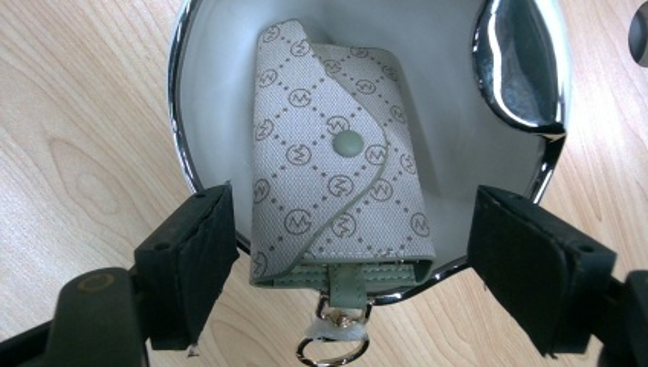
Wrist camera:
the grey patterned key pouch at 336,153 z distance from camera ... 11.4 cm.
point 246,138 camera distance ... 13.7 cm.
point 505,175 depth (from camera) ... 11.0 cm.
